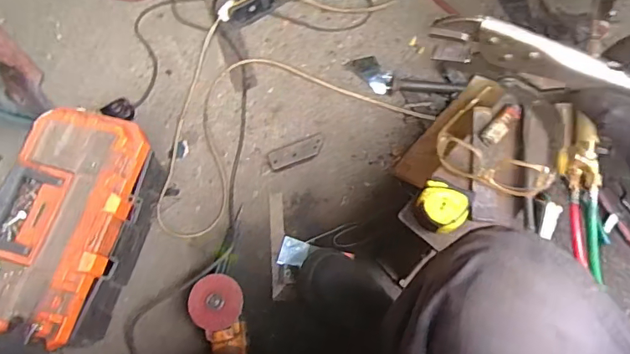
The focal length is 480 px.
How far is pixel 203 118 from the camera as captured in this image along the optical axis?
105.0 cm

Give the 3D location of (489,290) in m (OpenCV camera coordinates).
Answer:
(0.127, 0.083, 0.350)

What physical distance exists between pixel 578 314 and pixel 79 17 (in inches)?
47.84

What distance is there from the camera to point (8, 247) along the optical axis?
0.75m

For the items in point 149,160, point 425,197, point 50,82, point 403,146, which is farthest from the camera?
point 50,82

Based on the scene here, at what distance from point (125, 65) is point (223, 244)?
0.50 metres

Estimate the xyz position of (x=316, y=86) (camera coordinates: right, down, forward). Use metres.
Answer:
(0.004, -0.196, 1.051)

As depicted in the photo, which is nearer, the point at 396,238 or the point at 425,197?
the point at 425,197

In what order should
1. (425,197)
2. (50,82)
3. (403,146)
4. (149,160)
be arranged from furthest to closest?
(50,82), (403,146), (149,160), (425,197)

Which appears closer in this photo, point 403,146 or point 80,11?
point 403,146

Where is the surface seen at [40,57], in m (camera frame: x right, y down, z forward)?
(-0.641, -0.280, 1.134)

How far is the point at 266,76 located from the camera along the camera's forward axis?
107.7 centimetres

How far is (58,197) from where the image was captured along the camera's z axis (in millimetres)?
769

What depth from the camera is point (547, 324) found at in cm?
33.0

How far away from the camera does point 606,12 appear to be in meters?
1.06

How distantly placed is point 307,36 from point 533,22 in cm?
51.8

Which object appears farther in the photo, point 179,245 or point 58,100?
point 58,100

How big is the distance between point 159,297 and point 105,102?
1.434ft

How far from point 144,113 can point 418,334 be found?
837 mm

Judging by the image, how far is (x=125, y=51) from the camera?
1132mm

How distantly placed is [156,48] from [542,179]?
891 millimetres

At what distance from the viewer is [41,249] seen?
0.74 m

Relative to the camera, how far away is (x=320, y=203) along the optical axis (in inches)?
37.98
